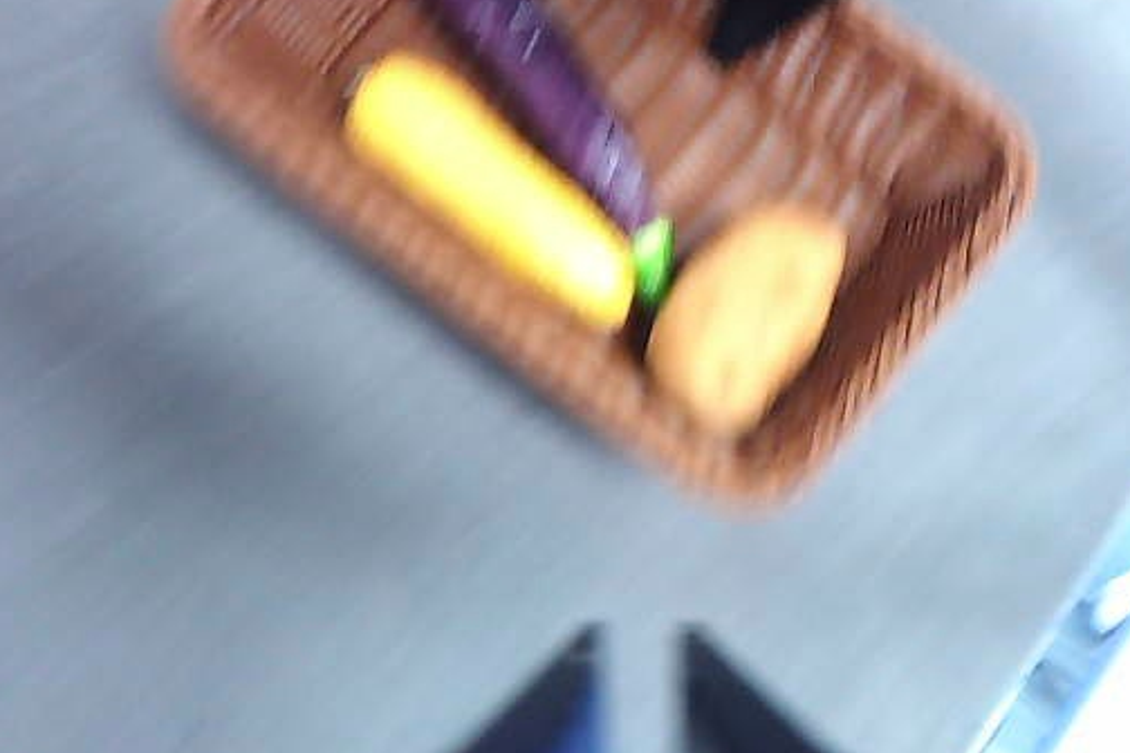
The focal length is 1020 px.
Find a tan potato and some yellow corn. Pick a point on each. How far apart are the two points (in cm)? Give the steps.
Tan potato: pixel (745, 319), depth ≈ 45.3 cm
Yellow corn: pixel (478, 182), depth ≈ 45.0 cm
Offset in the image plane ≈ 13.3 cm
Depth offset = 45.3 − 45.0 = 0.3 cm
Total distance = √(offset in the image plane² + depth offset²) = √(13.3² + 0.3²) = 13.3 cm
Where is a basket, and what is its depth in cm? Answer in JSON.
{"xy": [241, 93], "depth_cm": 44.1}
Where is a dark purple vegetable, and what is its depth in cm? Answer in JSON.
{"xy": [545, 93], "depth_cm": 47.0}
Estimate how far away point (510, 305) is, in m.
0.432
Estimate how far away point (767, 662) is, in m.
0.458
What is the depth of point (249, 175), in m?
0.494
